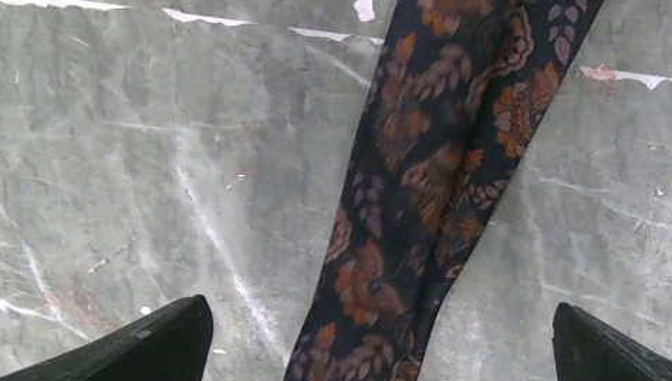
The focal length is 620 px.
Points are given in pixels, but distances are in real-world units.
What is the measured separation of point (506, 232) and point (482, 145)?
0.03m

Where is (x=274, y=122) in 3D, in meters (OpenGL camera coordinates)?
(-0.018, 0.021, -0.198)

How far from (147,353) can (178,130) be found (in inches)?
4.10

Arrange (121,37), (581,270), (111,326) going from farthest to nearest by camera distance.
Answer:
1. (111,326)
2. (121,37)
3. (581,270)

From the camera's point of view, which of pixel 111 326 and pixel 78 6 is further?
pixel 111 326

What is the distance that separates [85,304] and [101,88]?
78mm

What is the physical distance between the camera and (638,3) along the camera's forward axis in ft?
0.54

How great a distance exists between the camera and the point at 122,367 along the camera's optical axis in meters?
0.11

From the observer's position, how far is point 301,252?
0.20m

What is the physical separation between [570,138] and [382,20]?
65 millimetres

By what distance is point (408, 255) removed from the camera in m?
0.18

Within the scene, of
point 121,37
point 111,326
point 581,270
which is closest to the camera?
point 581,270

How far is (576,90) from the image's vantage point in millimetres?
174

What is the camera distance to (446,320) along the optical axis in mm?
196

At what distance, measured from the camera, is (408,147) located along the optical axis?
0.576ft

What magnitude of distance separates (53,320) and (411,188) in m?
0.15

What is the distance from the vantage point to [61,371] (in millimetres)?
99

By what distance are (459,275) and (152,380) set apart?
0.10 m

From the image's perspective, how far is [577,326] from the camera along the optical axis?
123 mm

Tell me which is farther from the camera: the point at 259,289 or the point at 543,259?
the point at 259,289

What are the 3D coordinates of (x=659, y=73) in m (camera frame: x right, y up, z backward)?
(0.092, 0.033, -0.167)

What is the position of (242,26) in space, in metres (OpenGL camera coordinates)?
(-0.027, 0.049, -0.195)
